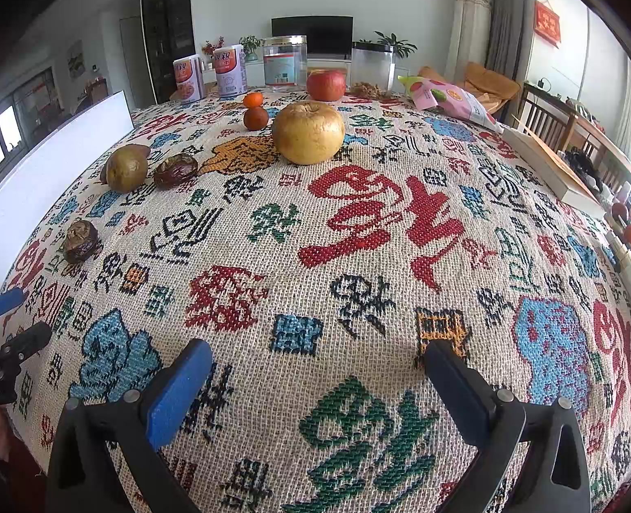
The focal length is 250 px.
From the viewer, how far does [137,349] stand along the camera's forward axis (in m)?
0.106

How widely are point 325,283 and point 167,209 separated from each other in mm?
148

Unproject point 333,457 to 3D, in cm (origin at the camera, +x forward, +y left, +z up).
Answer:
(7.8, -0.8, -8.2)

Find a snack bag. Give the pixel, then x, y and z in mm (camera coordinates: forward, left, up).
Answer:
(448,96), at (341, -238, 293)

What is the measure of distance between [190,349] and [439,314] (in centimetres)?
12.4

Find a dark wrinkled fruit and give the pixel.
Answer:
(81,241)

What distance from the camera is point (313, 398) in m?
0.097

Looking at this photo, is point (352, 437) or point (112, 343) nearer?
point (352, 437)

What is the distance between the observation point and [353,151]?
226mm

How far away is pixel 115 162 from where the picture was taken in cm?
18.1

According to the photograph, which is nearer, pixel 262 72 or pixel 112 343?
pixel 112 343

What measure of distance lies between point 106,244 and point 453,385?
0.248 m

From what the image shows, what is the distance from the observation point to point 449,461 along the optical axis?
0.071 metres

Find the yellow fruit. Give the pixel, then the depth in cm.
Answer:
[308, 132], 18.5 cm

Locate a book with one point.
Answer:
[558,172]

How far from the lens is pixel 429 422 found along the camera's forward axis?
0.281ft

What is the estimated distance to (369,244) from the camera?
6.13 inches

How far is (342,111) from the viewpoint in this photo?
1.119ft

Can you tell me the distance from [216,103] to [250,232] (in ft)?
1.389

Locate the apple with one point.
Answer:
[326, 85]

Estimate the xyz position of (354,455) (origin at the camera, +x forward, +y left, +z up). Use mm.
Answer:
(79, -16, -82)

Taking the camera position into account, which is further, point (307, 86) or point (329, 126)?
point (307, 86)
